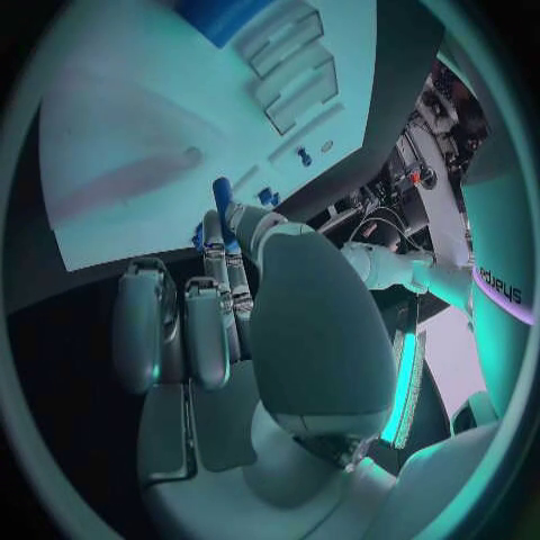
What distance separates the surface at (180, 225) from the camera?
0.212 m
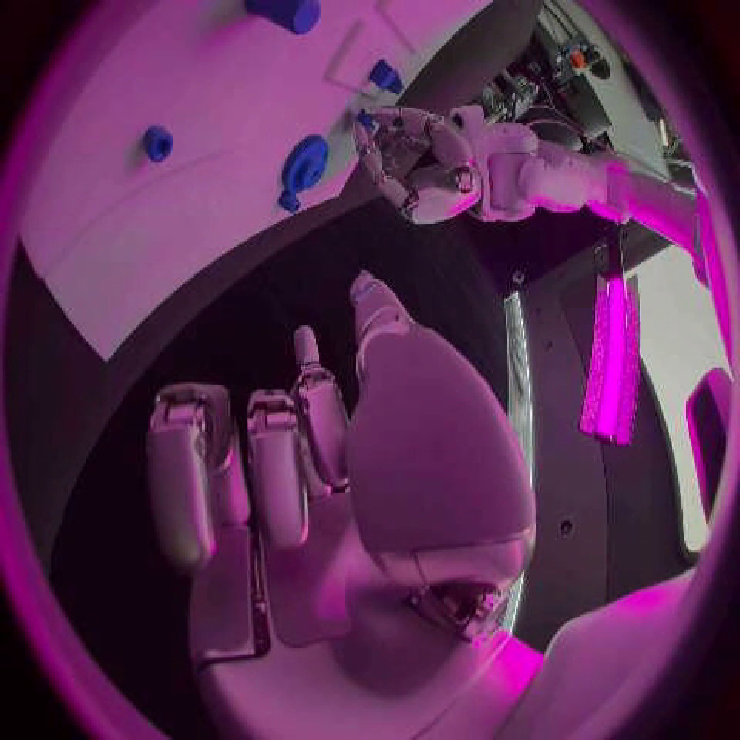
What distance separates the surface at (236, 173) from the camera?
0.120 m
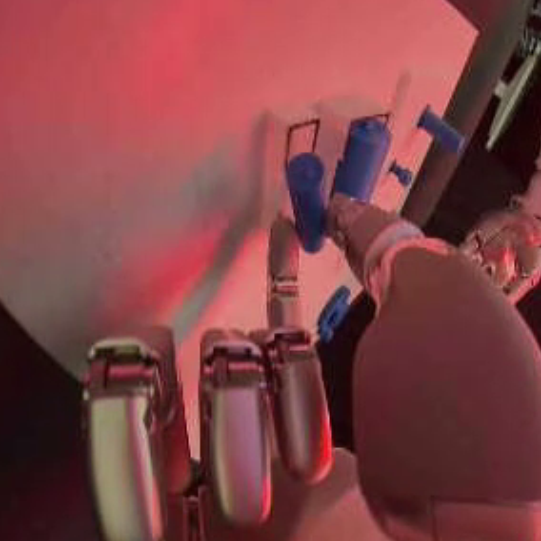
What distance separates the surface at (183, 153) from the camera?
0.090 m
